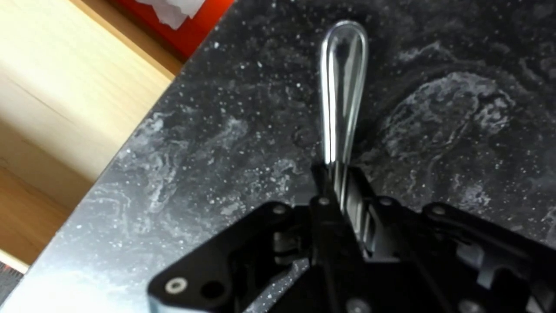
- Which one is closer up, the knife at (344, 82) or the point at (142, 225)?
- The knife at (344, 82).
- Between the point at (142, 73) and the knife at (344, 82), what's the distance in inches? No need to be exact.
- 9 inches.
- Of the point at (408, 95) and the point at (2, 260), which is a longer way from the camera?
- The point at (2, 260).
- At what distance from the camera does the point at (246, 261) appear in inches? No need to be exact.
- 4 inches.
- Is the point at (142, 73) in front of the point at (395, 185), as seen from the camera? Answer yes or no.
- No.
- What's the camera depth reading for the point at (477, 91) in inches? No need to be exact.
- 6 inches.
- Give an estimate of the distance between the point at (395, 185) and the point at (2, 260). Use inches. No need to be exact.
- 13 inches.
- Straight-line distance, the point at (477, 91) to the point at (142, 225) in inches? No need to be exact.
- 7 inches.
